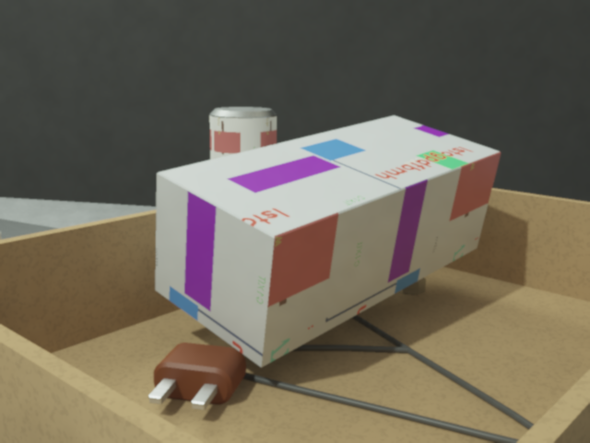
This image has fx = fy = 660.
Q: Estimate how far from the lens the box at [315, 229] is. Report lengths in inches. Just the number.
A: 12.9
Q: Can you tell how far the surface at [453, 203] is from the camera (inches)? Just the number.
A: 17.0
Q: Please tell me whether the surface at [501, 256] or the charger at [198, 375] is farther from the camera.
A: surface at [501, 256]
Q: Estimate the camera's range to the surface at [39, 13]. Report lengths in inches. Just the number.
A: 36.0
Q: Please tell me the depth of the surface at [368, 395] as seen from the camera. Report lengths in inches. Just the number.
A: 13.6
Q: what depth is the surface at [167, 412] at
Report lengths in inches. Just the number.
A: 12.8
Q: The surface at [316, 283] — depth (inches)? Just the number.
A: 13.7
